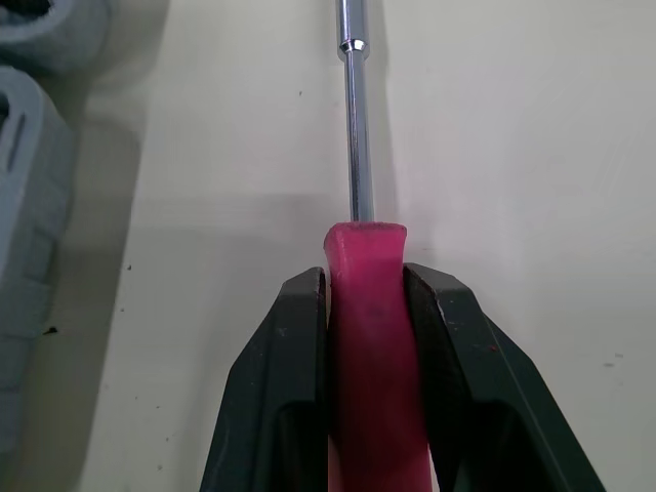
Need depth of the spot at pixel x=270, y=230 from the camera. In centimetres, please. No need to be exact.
11 centimetres.

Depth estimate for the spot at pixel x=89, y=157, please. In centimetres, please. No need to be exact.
11 centimetres.

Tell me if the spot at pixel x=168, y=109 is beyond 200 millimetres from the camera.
No.

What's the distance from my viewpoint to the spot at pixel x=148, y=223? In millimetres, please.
110 millimetres.

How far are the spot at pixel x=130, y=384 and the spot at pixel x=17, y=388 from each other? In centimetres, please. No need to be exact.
2 centimetres.

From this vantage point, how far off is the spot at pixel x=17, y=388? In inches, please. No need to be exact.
4 inches.

